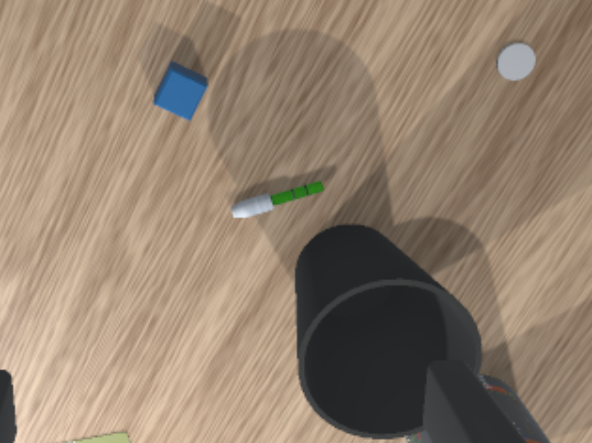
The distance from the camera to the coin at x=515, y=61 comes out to 45.7cm.
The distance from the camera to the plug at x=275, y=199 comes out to 46.0cm.
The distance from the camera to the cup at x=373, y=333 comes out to 48.5cm.
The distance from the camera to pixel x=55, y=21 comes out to 41.2cm.
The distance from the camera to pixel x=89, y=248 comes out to 46.4cm.
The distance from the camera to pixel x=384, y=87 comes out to 45.3cm.
